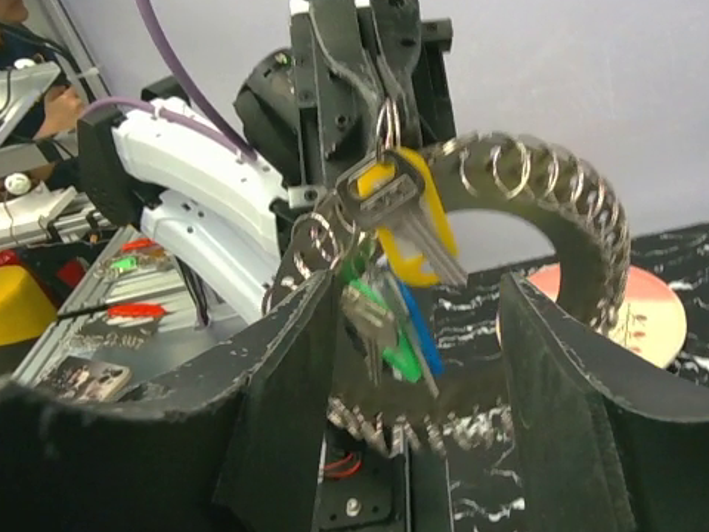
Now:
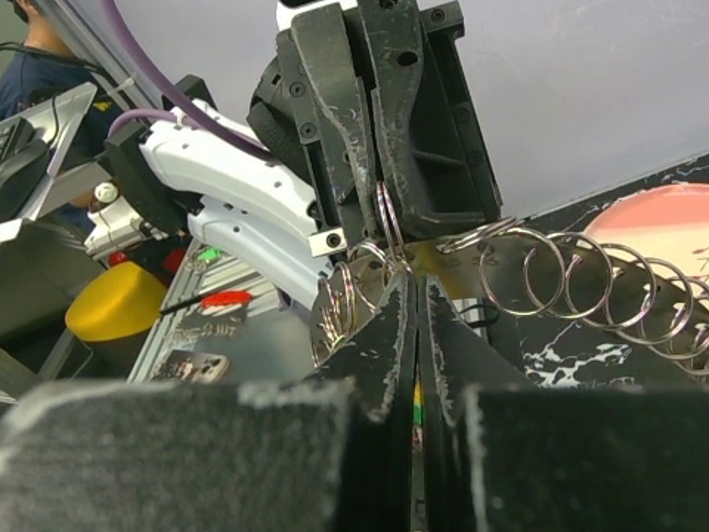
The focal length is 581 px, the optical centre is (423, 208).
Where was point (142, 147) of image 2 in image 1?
[115, 131]
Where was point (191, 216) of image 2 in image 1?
[147, 210]
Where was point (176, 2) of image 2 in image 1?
[161, 6]
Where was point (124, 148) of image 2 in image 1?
[97, 129]
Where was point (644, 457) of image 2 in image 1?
on the gripper
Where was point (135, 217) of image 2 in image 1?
[45, 215]
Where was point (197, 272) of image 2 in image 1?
[106, 280]
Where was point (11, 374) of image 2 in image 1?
out of view
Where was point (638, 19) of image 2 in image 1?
[583, 110]
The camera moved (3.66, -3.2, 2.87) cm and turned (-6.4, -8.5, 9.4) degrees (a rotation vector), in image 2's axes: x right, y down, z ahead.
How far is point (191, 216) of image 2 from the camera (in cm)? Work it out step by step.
Same point in image 1: (147, 210)
Lens distortion: small
Corrected for the turn = (147, 210) rotated by (6.4, 8.5, -9.4) degrees = (244, 183)
Parallax in x = 244 − 191 = 53 px
Pixels from centre = 244 − 423 = -179 px
Depth = (focal length × move right − pixels from centre × move ahead) ÷ parallax = (581 × 3.66 − (-179) × 2.87) ÷ 53 = (2126.46 − (-513.73)) ÷ 53 = 2640.19 ÷ 53 = 49.8 cm
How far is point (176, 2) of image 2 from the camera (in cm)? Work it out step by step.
Same point in image 1: (161, 6)
Lens distortion: small
Corrected for the turn = (161, 6) rotated by (6.4, 8.5, -9.4) degrees = (217, -17)
Parallax in x = 217 − 176 = 41 px
Pixels from centre = 217 − 423 = -206 px
Depth = (focal length × move right − pixels from centre × move ahead) ÷ parallax = (581 × 3.66 − (-206) × 2.87) ÷ 41 = (2126.46 − (-591.22)) ÷ 41 = 2717.68 ÷ 41 = 66.3 cm
